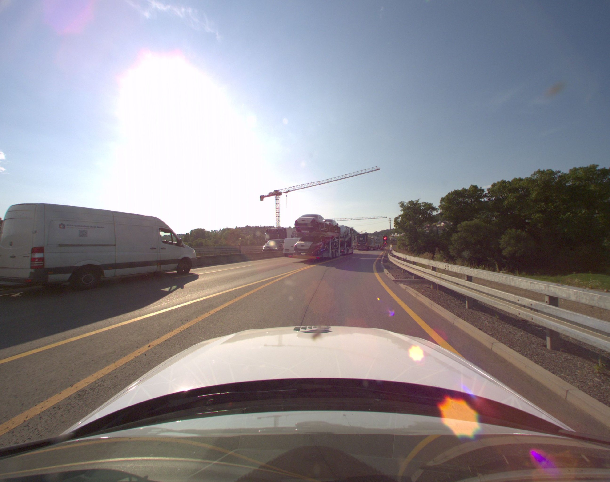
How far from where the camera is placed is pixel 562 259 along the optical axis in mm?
63602

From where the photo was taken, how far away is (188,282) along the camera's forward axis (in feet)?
28.2

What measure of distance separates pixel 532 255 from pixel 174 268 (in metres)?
92.1

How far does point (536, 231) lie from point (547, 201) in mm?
10845

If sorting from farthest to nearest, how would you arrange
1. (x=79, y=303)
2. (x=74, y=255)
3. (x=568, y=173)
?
(x=568, y=173)
(x=74, y=255)
(x=79, y=303)

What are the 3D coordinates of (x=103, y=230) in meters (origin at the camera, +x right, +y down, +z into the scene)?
(-6.84, -0.31, 7.58)

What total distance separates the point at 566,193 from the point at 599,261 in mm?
19299

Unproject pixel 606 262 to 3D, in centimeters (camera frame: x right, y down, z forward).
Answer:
(7500, 569, 5757)

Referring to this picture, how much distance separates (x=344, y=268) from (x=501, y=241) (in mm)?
83542

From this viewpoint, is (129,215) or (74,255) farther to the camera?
(129,215)

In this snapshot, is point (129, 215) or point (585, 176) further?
point (585, 176)

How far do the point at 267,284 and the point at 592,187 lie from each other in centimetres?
10335

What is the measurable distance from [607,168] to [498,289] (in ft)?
342

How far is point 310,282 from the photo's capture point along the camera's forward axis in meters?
8.66

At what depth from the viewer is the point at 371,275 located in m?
10.3

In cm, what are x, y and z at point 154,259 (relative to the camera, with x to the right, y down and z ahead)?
(-625, 79, 919)

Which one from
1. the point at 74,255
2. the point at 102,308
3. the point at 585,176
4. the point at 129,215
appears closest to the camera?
the point at 102,308

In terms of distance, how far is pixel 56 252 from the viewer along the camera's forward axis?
21.2 feet

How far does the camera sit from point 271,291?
268 inches

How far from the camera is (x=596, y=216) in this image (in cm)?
7159

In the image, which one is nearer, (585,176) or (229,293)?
(229,293)

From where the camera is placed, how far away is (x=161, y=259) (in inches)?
373

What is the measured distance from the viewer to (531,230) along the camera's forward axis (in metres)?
79.0
